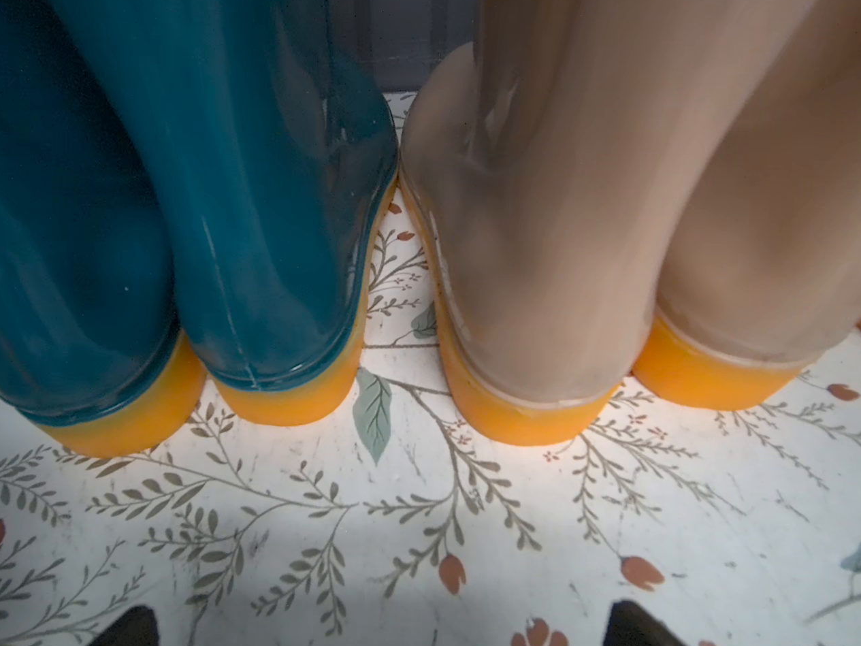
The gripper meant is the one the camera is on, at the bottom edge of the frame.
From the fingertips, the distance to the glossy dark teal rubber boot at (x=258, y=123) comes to 9.9 centimetres.
